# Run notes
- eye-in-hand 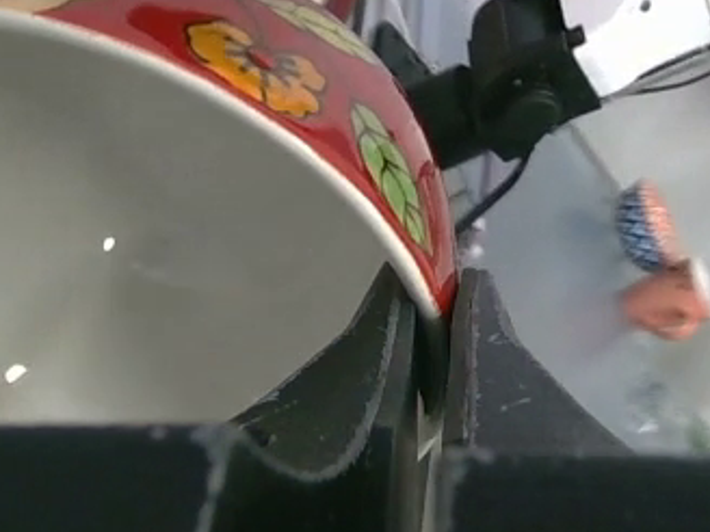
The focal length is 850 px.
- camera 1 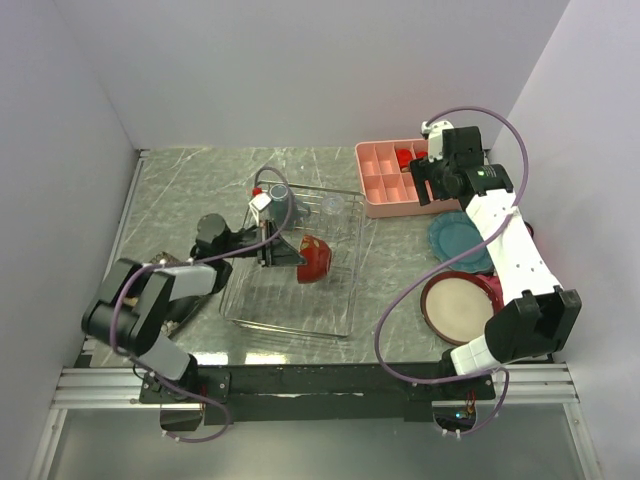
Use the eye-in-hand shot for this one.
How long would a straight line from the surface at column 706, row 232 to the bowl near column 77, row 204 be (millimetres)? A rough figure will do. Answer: ~1171 mm.
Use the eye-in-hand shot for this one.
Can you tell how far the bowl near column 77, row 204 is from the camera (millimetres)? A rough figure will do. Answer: ~185 mm.
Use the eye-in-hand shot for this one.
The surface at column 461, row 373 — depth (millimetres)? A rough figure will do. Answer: ~97 mm.
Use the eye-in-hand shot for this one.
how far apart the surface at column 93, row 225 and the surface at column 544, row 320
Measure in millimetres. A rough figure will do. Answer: ~558 mm.
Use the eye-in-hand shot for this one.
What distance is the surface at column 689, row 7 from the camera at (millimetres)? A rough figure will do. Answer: ~438 mm.
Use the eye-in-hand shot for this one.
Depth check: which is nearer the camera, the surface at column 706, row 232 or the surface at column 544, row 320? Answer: The surface at column 544, row 320.
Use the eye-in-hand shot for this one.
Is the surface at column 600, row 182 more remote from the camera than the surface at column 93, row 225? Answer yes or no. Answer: Yes.
